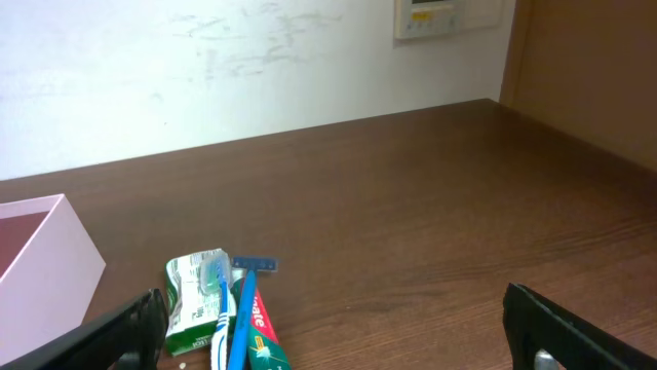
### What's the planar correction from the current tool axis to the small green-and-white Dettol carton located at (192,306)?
left 10.8 centimeters and down 12.9 centimeters

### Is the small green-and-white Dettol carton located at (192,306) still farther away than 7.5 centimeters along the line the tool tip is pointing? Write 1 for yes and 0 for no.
1

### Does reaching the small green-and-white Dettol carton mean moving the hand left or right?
left

